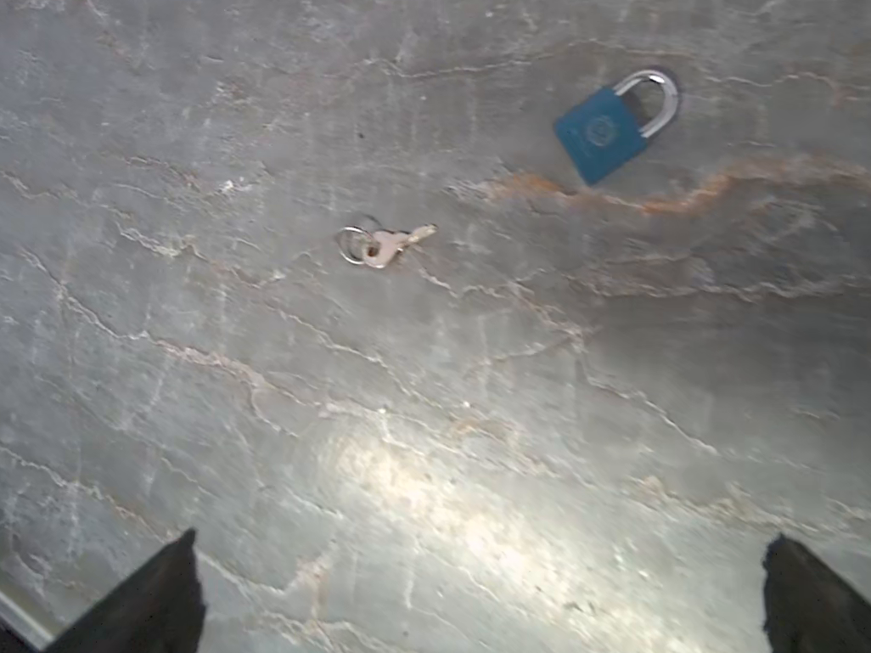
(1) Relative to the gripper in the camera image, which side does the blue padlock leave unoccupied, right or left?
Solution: left
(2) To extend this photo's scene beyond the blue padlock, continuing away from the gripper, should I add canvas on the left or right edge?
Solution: right
